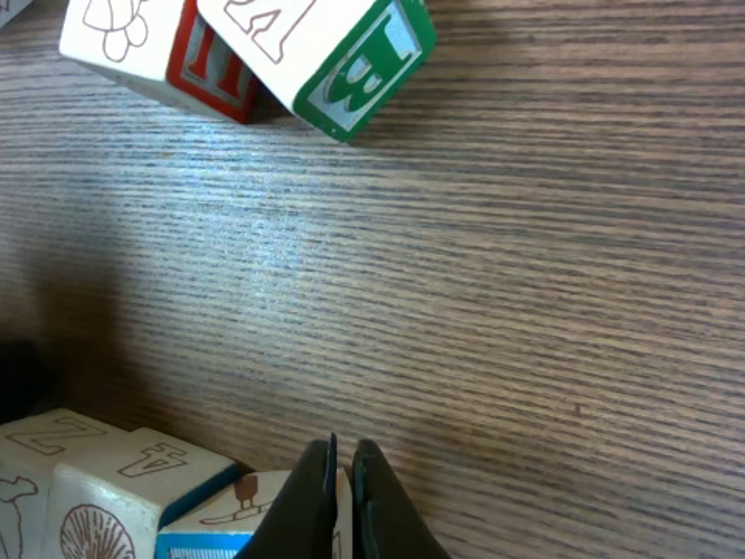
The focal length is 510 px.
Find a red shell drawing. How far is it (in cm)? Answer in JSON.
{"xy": [93, 533], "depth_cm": 10.3}
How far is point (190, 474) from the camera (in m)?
0.114
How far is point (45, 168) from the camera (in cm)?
15.1
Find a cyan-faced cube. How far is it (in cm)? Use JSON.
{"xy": [128, 486], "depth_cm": 10.4}
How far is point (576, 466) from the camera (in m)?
0.100
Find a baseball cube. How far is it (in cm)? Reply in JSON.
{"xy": [11, 455], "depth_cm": 11.3}
